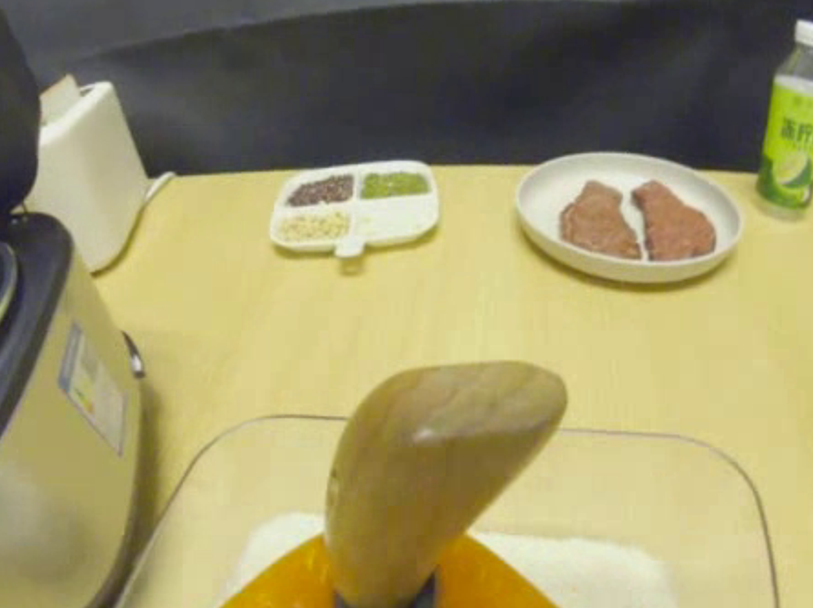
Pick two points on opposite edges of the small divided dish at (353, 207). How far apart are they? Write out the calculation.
True size ~ 16.4 cm
Edges: (271, 219), (440, 202)
Apparent size = sqrt((440 - 271)**2 + (219 - 202)**2) = 170 px
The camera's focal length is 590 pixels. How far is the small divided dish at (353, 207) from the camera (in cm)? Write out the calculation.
Depth = focal length * true size / apparent size = 590 * 16.4 / 170 = 56.9 cm
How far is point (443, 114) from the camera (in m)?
0.698
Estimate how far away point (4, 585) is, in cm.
15.7
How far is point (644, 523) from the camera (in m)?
0.255
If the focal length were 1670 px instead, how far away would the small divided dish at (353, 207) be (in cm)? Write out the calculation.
Depth = focal length * true size / apparent size = 1670 * 16.4 / 170 = 161.1 cm
